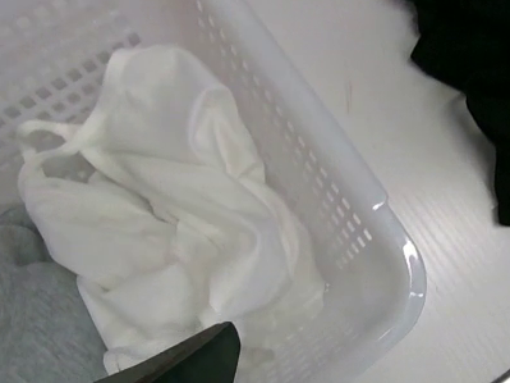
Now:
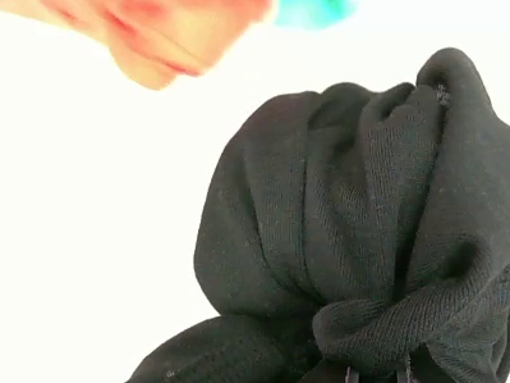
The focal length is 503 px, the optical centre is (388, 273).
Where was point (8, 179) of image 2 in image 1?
out of view
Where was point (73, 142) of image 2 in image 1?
out of view
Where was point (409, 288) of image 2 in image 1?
moved
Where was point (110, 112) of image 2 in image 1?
out of view
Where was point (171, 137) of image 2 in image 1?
out of view
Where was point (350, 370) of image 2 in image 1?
on the gripper
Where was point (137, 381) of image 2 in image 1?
moved
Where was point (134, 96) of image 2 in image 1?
out of view
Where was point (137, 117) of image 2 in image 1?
out of view
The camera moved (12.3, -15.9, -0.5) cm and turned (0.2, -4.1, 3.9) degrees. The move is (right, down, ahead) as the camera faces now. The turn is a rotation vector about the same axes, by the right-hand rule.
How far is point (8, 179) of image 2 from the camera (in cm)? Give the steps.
In image 1: out of view, so can't triangulate
Estimated depth ≈ 38.0 cm
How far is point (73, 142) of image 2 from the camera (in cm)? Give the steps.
In image 1: out of view, so can't triangulate
Estimated depth ≈ 38.4 cm
